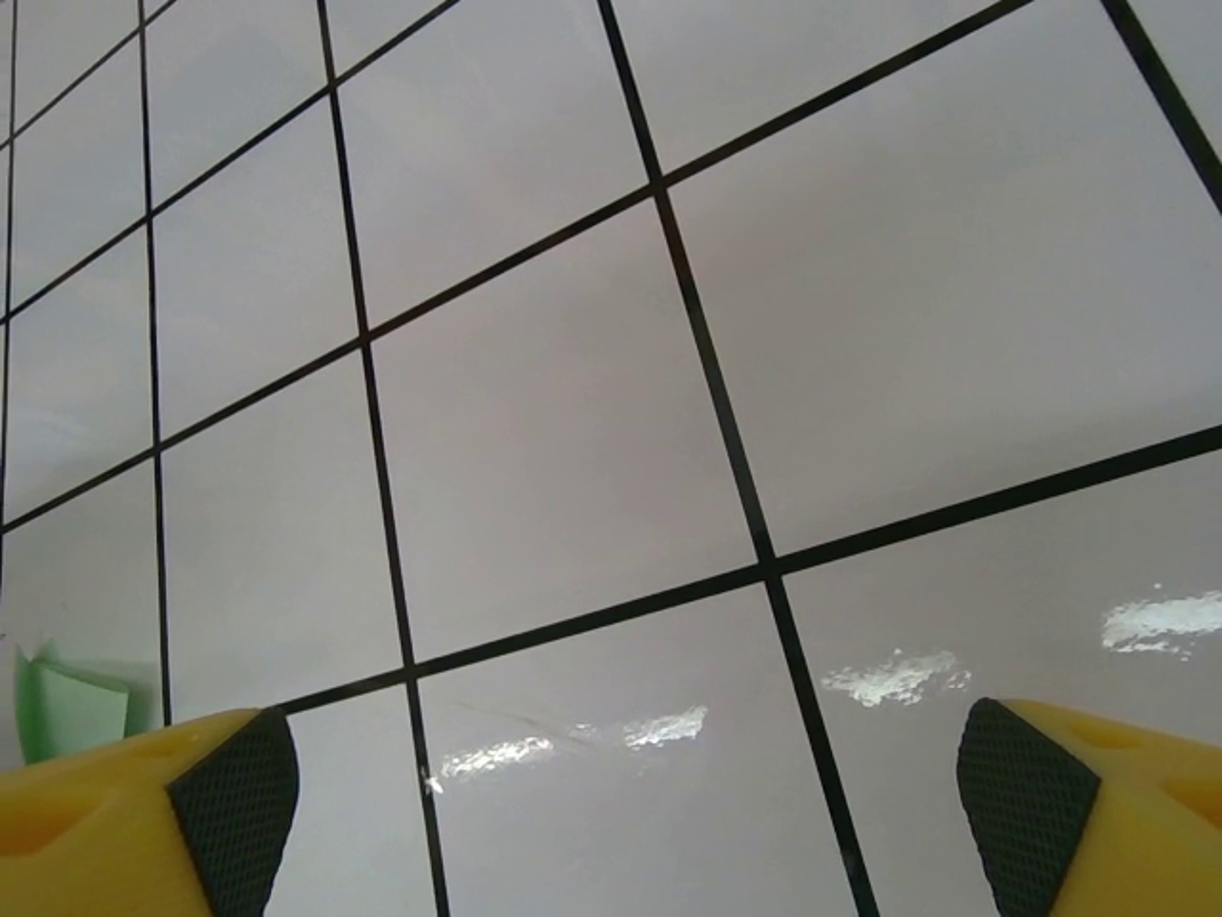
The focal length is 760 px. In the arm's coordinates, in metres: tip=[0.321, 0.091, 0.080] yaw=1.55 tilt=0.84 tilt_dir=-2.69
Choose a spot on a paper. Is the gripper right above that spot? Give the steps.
Paper: at (67, 707)
Going straight down, the gripper lands at: (783, 711)
Gap right in the image ~ -0.252 m
Gap up in the image ~ -0.001 m
Image right, in the arm's axes = (cos(yaw), sin(yaw)) = (cos(1.55), sin(1.55)) = (0.021, 1.000)
Image up, in the arm's axes = (-sin(yaw), cos(yaw)) = (-1.000, 0.021)
Move = gap right * image right + gap up * image up = -0.252 * (0.021, 1.000) + (-0.001) * (-1.000, 0.021) = (-0.004, -0.252) m
Target = tip + move = (0.321, 0.091) + (-0.004, -0.252) = (0.317, -0.161) m
Length of the move = sqrt((-0.004)**2 + (-0.252)**2) = 0.252 m
Lined up (within 0.02 m)? 0.252 >= 0.02, so no
